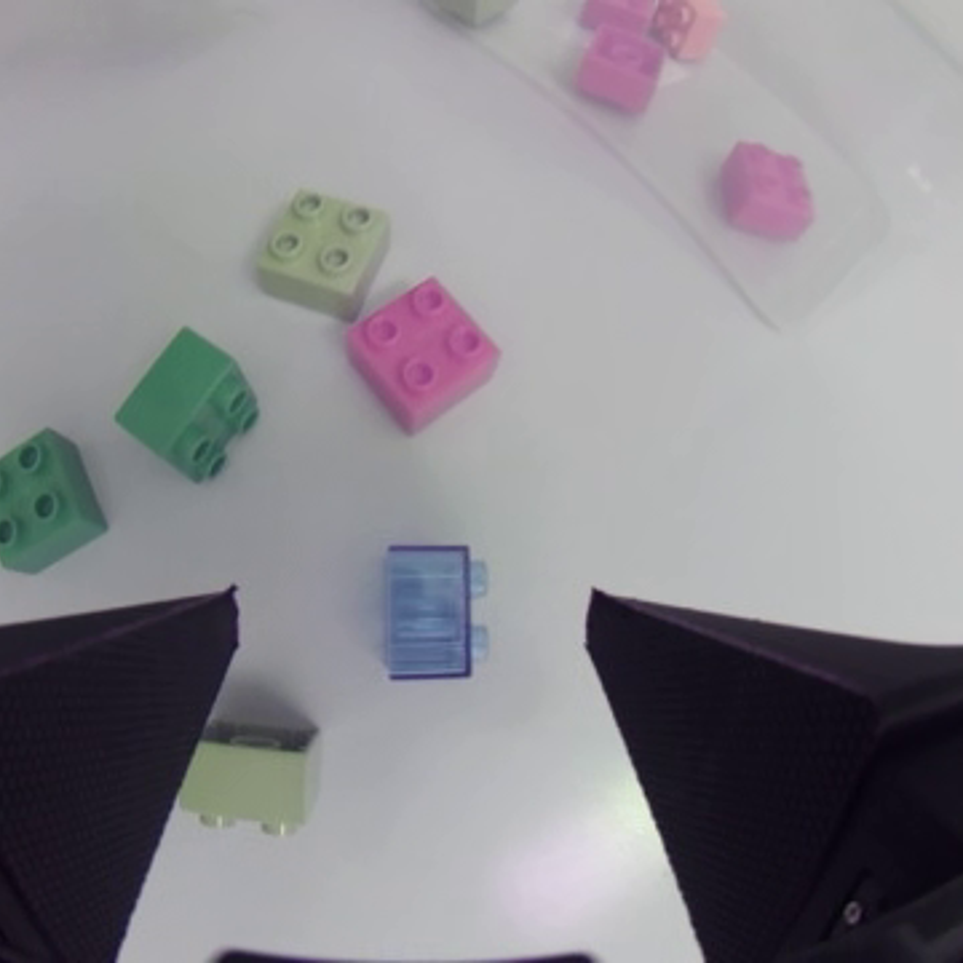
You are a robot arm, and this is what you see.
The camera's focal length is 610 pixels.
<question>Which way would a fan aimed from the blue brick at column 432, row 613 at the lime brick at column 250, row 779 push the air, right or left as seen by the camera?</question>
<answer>left</answer>
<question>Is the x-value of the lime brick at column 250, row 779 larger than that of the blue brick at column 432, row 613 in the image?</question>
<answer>no</answer>
